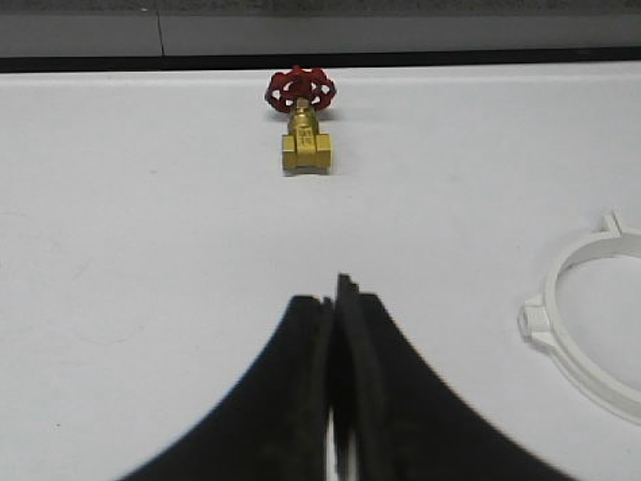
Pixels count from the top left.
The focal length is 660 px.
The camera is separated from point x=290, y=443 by 0.072 meters.
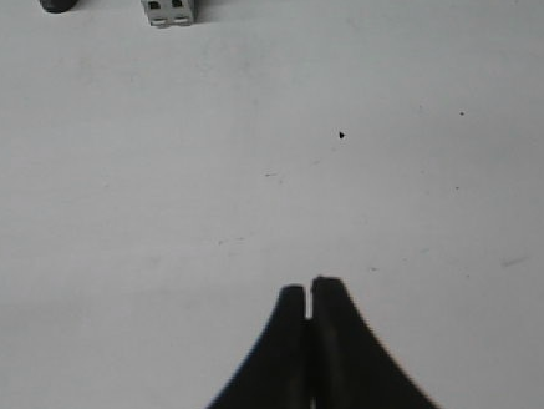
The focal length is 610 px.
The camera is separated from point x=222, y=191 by 0.408 meters.
